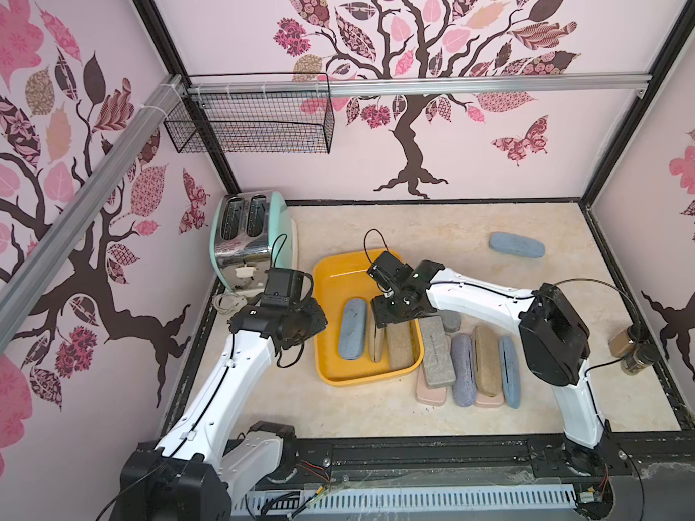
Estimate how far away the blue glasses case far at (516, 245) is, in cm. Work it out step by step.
Edges: (488, 238), (543, 252)
Real size ≈ 16.3 cm
Size in pixels = √((543 - 488)² + (252 - 238)²) = 57 px
Focal length ≈ 360 px
Depth = focal length × real size / size in pixels = 360 × 16.3 / 57 = 102.9 cm
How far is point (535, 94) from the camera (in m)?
1.006
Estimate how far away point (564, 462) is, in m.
0.746
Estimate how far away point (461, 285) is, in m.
0.606
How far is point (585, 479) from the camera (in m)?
0.724
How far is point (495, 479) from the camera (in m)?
0.733
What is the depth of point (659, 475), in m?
0.739
